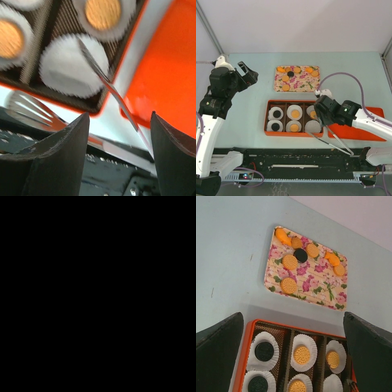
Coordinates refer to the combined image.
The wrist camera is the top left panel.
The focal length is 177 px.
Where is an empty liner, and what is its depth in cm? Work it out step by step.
Location: (69, 65)
Opposite edges: (68, 95), (80, 34)
Size in pixels = √((80 - 68)² + (95 - 34)²) = 62 px
Real size ≈ 8.6 cm
Distance from the camera = focal length · real size / size in pixels = 177 · 8.6 / 62 = 24.6 cm
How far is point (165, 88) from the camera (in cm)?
28.6
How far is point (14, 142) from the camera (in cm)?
29.8
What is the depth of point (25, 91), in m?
0.220
